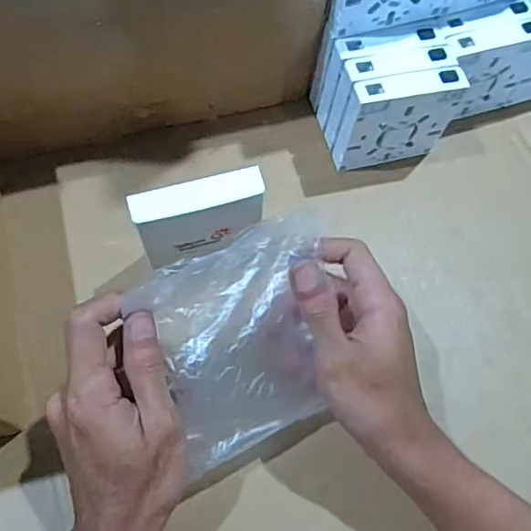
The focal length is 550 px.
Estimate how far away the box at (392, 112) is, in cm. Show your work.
Edge pixels: (344, 111), (469, 87)
Physical size ≈ 10.2 cm
Size in the image = √((469 - 344)² + (111 - 87)²) = 127 px
Distance = focal length · physical size / size in the image = 550 · 10.2 / 127 = 44.2 cm
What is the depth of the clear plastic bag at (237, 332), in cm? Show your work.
Edge pixels: (182, 261), (264, 453)
Physical size ≈ 12.6 cm
Size in the image = √((264 - 182)² + (453 - 261)²) = 209 px
Distance = focal length · physical size / size in the image = 550 · 12.6 / 209 = 33.2 cm
